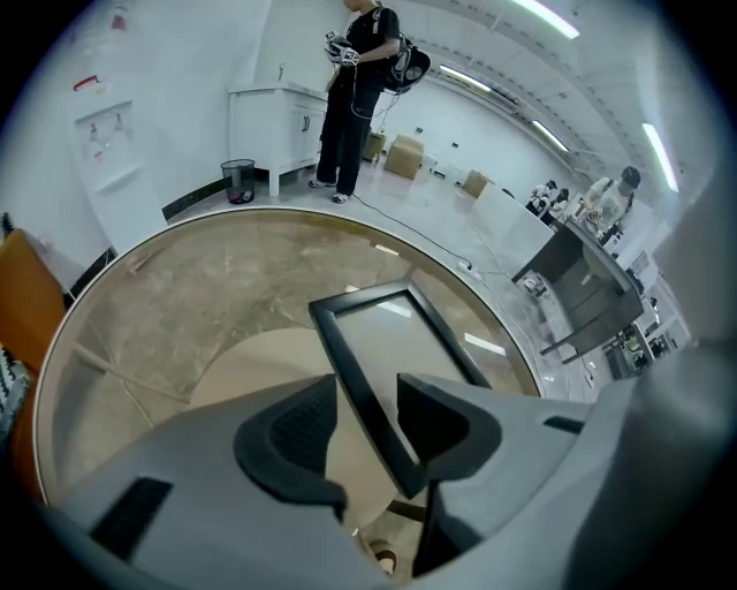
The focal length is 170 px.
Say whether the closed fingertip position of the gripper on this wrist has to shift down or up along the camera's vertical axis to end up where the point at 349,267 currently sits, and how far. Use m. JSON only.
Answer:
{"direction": "up", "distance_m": 0.093}

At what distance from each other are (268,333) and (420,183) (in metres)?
3.286

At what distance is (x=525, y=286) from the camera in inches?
55.48

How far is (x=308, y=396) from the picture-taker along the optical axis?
2.77 inches

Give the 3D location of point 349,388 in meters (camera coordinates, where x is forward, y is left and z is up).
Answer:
(0.106, 0.011, -0.064)

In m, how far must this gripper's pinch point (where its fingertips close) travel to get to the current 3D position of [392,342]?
0.034

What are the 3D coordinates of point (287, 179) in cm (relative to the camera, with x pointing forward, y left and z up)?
(141.8, 76.5, 109.3)

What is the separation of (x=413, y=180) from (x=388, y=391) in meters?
3.443

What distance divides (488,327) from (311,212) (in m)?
0.317

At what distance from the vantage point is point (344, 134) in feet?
3.327

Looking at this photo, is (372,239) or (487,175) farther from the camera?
(487,175)

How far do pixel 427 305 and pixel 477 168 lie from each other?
19.623 ft

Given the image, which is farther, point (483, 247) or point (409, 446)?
point (483, 247)

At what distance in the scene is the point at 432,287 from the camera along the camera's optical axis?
0.257 m

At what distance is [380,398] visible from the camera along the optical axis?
0.107m

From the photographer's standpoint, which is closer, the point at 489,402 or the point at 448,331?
the point at 489,402

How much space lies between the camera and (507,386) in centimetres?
17.3

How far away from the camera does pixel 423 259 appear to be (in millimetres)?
265

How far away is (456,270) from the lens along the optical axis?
45.42 inches

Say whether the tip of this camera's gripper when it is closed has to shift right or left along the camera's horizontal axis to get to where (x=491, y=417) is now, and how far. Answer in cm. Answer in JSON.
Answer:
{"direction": "right", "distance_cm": 3.1}

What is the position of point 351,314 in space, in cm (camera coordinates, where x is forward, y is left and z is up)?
(14.5, 1.3, -1.8)

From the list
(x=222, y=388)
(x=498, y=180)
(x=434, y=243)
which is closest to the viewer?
(x=222, y=388)

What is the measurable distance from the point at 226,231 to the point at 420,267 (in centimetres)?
29.8

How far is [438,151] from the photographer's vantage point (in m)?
3.907

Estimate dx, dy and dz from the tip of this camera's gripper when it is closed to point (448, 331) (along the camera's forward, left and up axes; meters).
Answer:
(0.049, -0.072, 0.015)

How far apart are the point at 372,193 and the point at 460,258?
3.629ft

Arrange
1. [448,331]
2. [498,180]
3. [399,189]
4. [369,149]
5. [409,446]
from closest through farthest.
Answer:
[409,446] → [448,331] → [399,189] → [369,149] → [498,180]
